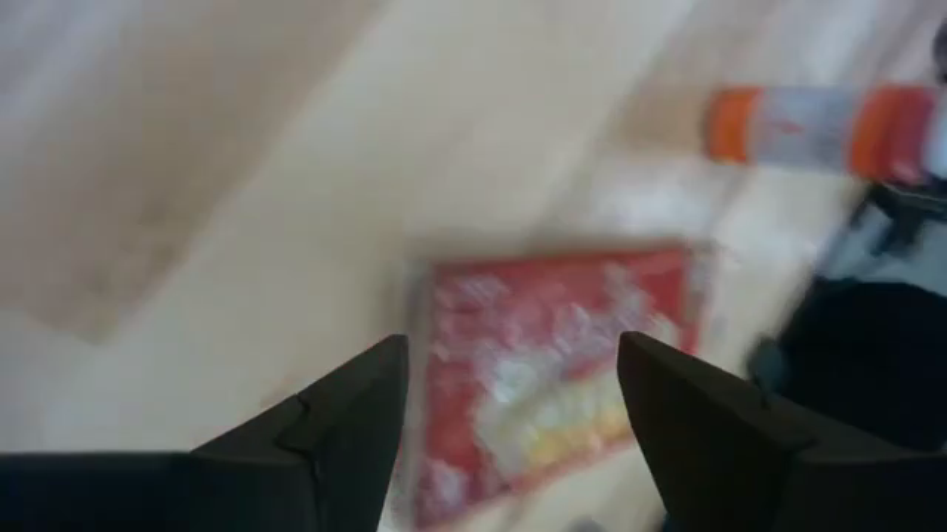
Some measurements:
1. Tell me whether the packet @ x=555, y=371 sits left of the fingers. Answer yes or no.
no
2. remaining TCP advance to the packet @ x=555, y=371? No need to be exact. Reply in plain English.
I'd say 7 cm.
